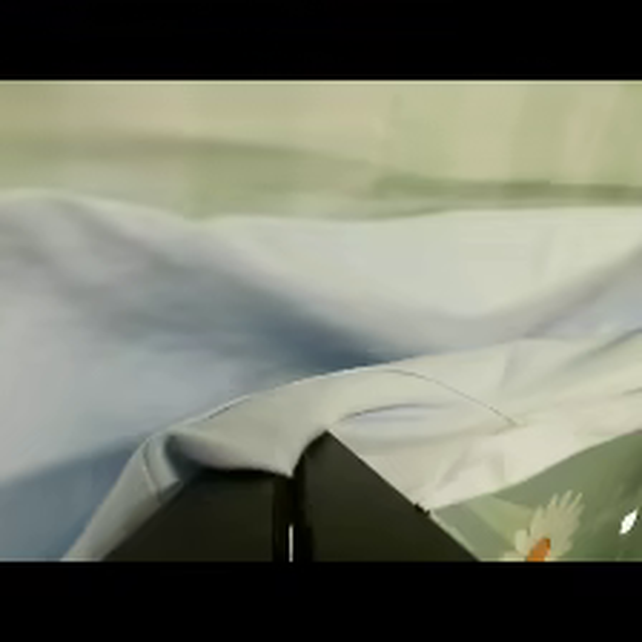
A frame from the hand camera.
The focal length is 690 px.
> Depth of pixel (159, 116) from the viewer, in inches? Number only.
7.8
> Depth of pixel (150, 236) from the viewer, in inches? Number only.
8.1
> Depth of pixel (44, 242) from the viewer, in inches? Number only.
7.5
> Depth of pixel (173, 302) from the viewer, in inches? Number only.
8.7
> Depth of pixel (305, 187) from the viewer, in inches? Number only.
9.4
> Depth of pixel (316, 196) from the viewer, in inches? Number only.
9.6
